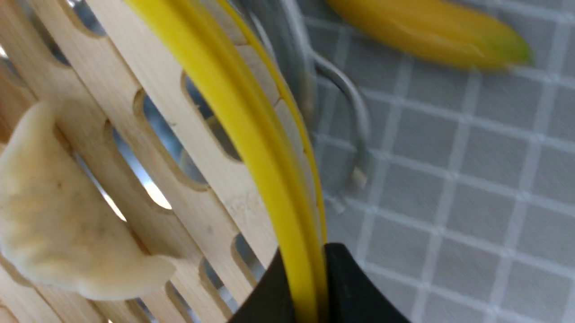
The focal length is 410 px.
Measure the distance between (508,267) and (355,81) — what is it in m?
0.152

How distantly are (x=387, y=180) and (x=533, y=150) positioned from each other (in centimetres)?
8.8

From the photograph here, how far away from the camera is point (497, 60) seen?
0.812ft

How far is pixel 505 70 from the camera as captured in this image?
0.823ft

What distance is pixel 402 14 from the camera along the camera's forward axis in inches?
9.83

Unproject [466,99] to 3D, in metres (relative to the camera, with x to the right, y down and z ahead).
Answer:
(0.114, -0.042, 0.258)

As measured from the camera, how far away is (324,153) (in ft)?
0.902

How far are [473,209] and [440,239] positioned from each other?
0.090ft

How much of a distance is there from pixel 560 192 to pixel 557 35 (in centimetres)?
9.5

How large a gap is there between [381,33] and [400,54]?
0.74 inches

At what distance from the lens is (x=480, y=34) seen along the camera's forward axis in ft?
0.805

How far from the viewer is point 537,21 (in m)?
0.248

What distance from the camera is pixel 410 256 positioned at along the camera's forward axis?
0.861ft

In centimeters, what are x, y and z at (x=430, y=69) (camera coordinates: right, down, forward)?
(9.2, -6.2, 26.1)

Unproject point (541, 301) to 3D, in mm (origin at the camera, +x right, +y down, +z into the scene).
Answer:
(159, 84, 254)

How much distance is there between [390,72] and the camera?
0.265 metres

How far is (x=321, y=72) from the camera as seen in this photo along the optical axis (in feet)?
0.891

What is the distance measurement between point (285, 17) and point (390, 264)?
0.578 feet
